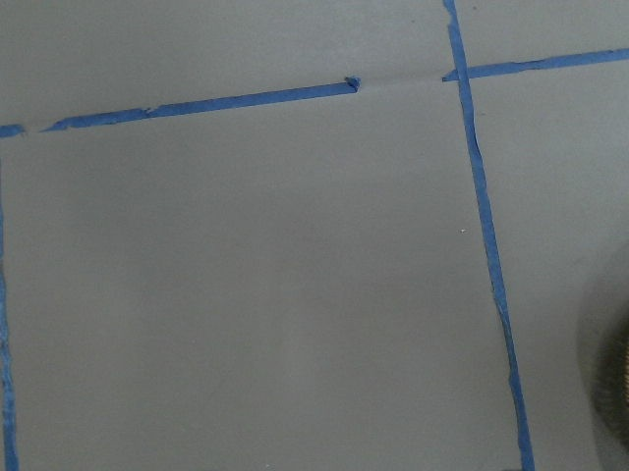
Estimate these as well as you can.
Guess how far the point at (316,348) is from the lens.
(A) 36.0 cm
(B) 68.5 cm
-> A
Distance from camera to the point at (467,322): does it exceed 30 cm?
(A) Yes
(B) No
-> A
Work out how far the point at (476,47) is from the camera's viewpoint.
(A) 18.7 cm
(B) 38.8 cm
-> B
Can you tell how far the point at (223,396) is from the camera?
(A) 12.2 cm
(B) 60.5 cm
(C) 35.5 cm
(D) 20.8 cm
-> C
